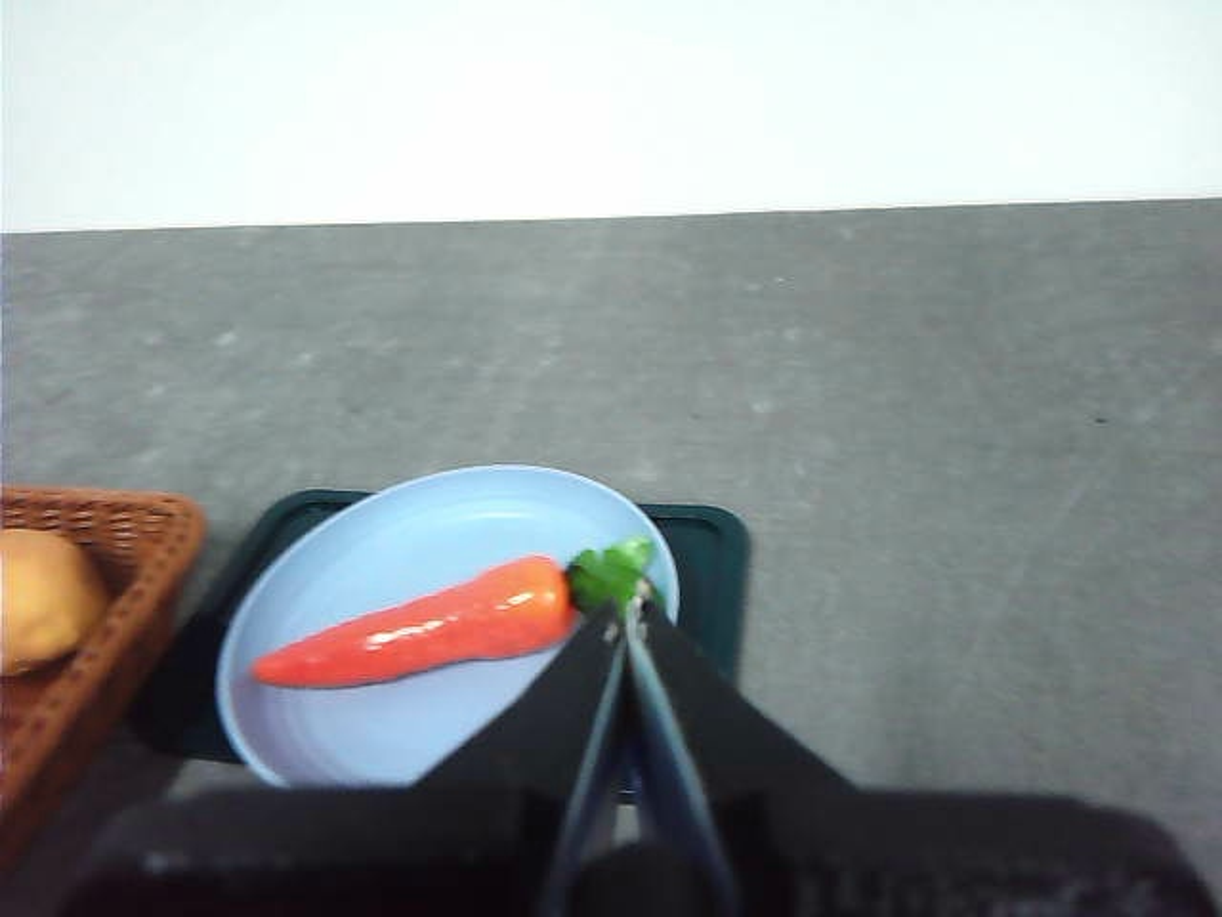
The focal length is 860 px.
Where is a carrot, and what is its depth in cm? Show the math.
Location: (506, 612)
Edge pixels: (298, 687), (567, 589)
Apparent size = √((567 − 298)² + (687 − 589)²) = 286 px
Physical size ≈ 12.3 cm
Distance from the camera = focal length × physical size ÷ apparent size = 860 × 12.3 ÷ 286 = 37.0 cm
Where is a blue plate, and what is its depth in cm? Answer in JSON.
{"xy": [422, 535], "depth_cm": 44.6}
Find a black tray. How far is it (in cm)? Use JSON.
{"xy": [176, 717], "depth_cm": 38.1}
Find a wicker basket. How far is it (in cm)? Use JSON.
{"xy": [142, 535], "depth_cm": 40.8}
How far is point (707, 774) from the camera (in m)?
0.081
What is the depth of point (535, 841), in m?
0.065
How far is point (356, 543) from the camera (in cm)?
43.6
